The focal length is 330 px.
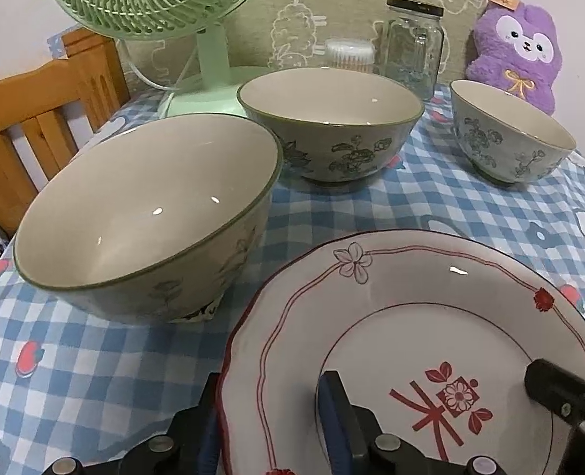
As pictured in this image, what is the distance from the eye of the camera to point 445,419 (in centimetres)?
11.3

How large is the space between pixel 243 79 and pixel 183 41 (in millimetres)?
147

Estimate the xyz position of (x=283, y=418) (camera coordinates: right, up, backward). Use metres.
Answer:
(-0.002, -0.061, -0.099)

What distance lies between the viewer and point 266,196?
11.2cm

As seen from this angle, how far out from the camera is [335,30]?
0.410m

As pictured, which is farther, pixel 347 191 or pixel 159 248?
pixel 347 191

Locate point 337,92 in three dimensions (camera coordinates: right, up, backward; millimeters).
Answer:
(38, 120, -252)

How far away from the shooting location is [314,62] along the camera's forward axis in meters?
0.447

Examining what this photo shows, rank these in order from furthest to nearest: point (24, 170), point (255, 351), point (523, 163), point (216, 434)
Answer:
point (24, 170)
point (523, 163)
point (255, 351)
point (216, 434)

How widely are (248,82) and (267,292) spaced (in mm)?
169

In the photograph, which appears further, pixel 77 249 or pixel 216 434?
pixel 77 249

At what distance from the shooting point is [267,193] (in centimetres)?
11.2

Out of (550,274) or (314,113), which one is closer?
(550,274)

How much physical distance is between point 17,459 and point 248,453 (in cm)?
14.0

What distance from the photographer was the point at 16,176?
522mm

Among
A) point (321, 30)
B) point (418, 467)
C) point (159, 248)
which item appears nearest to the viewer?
point (418, 467)

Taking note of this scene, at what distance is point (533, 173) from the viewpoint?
0.217 metres

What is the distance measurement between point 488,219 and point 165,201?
22.6 cm

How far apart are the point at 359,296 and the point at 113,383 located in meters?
0.128

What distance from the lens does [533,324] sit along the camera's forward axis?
0.129m

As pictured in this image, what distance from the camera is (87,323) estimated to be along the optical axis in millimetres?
157

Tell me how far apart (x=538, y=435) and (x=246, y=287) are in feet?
0.550

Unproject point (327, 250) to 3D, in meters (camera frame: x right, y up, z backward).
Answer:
(0.016, -0.006, -0.153)
